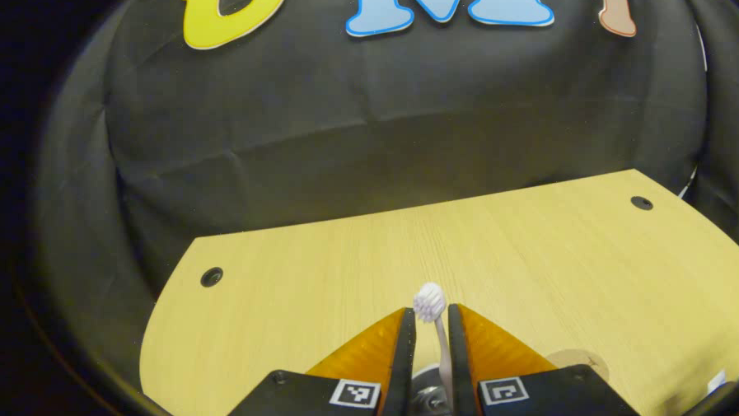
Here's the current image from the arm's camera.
Operator: The spot at 563,39 is less than 20 cm from camera, true? Yes or no?
Robot: no
Operator: Find out if the spot at 476,320 is farther than 7 cm from the camera
Yes or no?
Robot: yes
Operator: Which is closest to the camera between the spot at 491,349 and the spot at 467,130? Tell me briefly.
Robot: The closer one is the spot at 491,349.
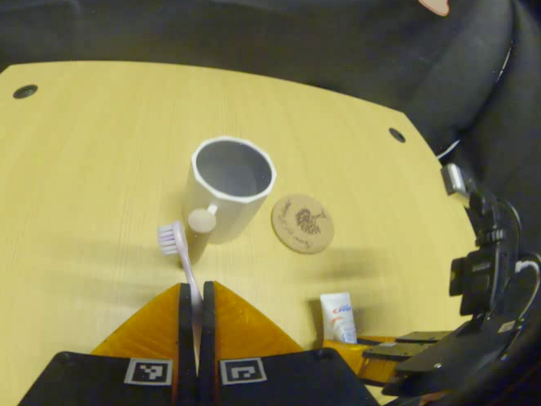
Operator: The toothpaste tube seen at 339,317 is less than 10 cm from camera, true? Yes or no?
Robot: no
Operator: Find out if the spot at 34,335 is farther than 10 cm from the camera
Yes or no?
Robot: yes
Operator: Which is closest to the camera between the round cork coaster seen at 302,223 and the toothbrush seen at 179,249? Tell me briefly.
Robot: The closer one is the toothbrush.
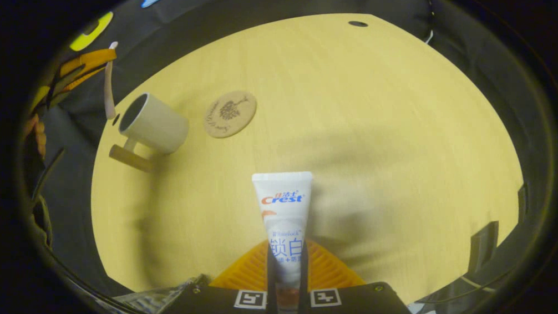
Operator: The coaster seen at 229,114 is less than 40 cm from camera, true? Yes or no?
Robot: yes
Operator: Find out if the toothpaste seen at 282,211 is farther than 20 cm from the camera
Yes or no?
Robot: no
Operator: Which is closest to the camera between the spot at 180,182 and the cup seen at 151,127? Tell me briefly.
Robot: The closer one is the cup seen at 151,127.
